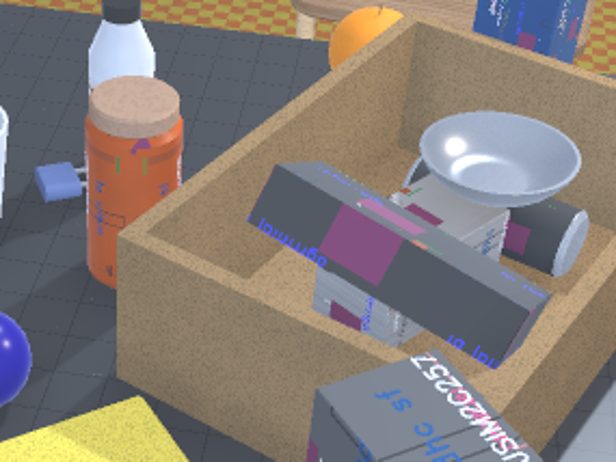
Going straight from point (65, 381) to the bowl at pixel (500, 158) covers 36.0 centimeters.
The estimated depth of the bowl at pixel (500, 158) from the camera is 100.6 centimeters.
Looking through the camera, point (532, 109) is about 106.1 centimeters away.
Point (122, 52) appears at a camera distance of 101.1 centimeters.
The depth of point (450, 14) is 202.0 centimeters.
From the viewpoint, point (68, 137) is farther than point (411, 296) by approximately 31.8 centimeters.
